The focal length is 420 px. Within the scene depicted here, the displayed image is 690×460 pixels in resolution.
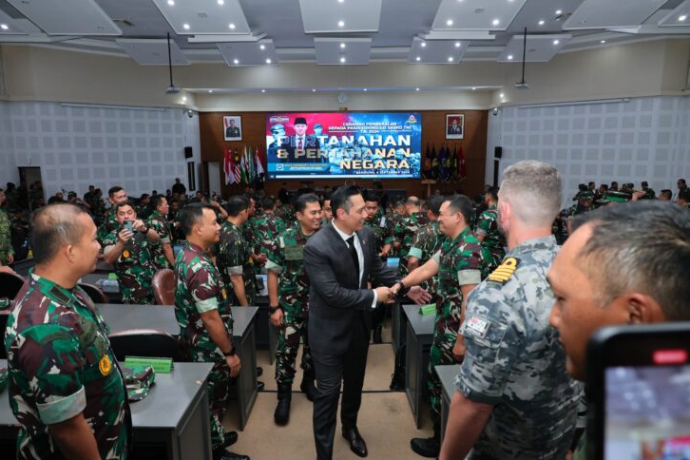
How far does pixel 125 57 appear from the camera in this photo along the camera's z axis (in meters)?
13.1

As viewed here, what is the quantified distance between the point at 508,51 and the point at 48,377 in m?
11.5

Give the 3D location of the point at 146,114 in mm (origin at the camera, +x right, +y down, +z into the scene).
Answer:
(-6548, -3816, 14068)

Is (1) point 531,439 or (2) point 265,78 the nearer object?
(1) point 531,439

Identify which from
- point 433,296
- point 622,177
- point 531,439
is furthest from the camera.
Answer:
point 622,177

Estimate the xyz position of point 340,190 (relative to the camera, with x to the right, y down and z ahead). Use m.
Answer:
(-0.03, -0.26, 2.83)

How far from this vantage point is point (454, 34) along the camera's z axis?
9201mm

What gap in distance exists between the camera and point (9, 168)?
455 inches

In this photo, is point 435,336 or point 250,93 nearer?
point 435,336

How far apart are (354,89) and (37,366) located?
14582 millimetres

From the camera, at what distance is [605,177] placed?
12.4 metres

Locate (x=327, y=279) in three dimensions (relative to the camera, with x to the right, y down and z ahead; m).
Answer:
(-0.11, 0.31, 2.61)

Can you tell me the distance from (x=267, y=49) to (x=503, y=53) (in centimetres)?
593

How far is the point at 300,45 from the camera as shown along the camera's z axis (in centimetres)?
1228

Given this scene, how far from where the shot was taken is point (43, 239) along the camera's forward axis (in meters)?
1.63

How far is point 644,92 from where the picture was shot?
11434 millimetres

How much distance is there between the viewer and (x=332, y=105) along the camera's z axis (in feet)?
51.8

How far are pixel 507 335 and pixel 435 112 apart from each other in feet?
51.5

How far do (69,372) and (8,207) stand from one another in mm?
11266

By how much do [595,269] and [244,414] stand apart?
339 centimetres

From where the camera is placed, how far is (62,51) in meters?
12.0

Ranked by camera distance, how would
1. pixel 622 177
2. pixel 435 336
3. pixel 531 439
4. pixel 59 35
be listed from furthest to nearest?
pixel 622 177
pixel 59 35
pixel 435 336
pixel 531 439

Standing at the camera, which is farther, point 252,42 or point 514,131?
point 514,131
